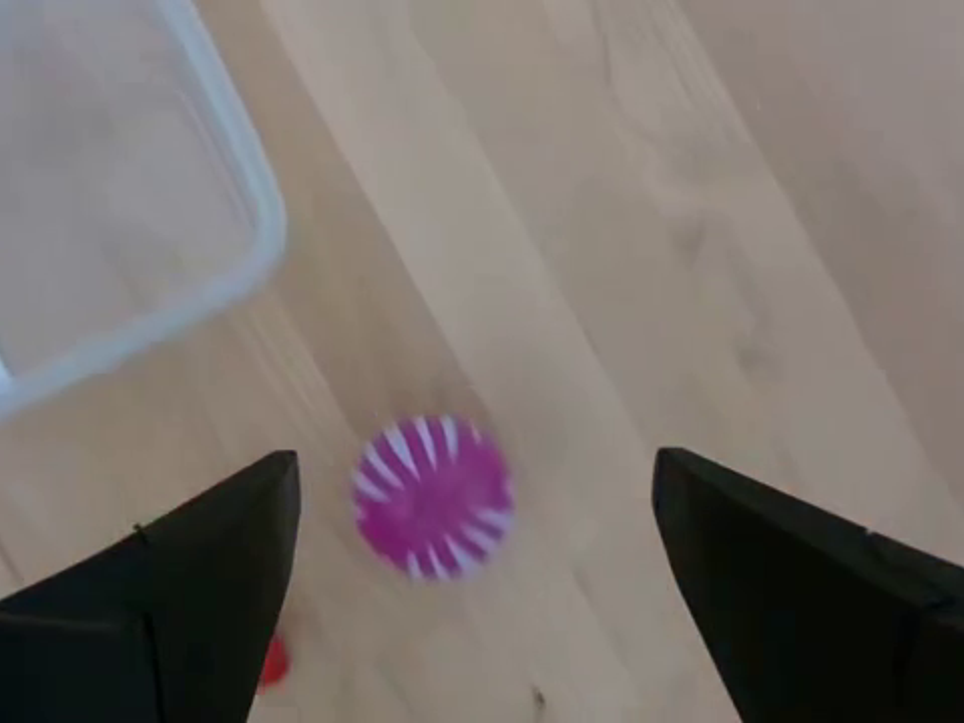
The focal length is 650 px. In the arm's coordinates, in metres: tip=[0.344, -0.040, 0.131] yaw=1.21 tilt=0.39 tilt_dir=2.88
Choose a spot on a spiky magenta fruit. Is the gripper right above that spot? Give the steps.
Spiky magenta fruit: pixel (434, 497)
Where the gripper would land: (456, 431)
Gap right in the image: about -0.007 m
Gap up in the image: about -0.021 m
Image right, in the arm's axes = (cos(yaw), sin(yaw)) = (cos(1.21), sin(1.21)) = (0.353, 0.936)
Image up, in the arm's axes = (-sin(yaw), cos(yaw)) = (-0.936, 0.353)
Move = gap right * image right + gap up * image up = -0.007 * (0.353, 0.936) + (-0.021) * (-0.936, 0.353) = (0.017, -0.014) m
Goal = tip + move = (0.344, -0.040) + (0.017, -0.014) = (0.361, -0.054) m
Length of the move = sqrt(0.017^2 + (-0.014)^2) = 0.022 m
Lined up (within 0.02 m)? 0.022 >= 0.02, so no
